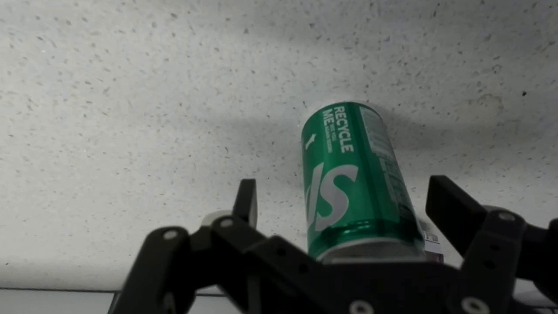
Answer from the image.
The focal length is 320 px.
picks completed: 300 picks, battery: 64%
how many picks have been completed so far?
300 picks have been completed so far.
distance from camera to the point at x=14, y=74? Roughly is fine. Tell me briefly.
I'd estimate 195 mm.
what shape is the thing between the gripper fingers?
it's shaped like a cylinder.
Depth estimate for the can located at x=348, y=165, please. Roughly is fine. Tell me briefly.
Somewhere near 166 mm.
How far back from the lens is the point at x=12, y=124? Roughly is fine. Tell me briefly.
Maybe 223 mm.
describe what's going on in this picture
a black gripper is reaching over a pale, speckled surface with its two fingers spread apart. a green can with white lettering sits between them, and the rest of the surface is mostly clear.
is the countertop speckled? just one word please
yes
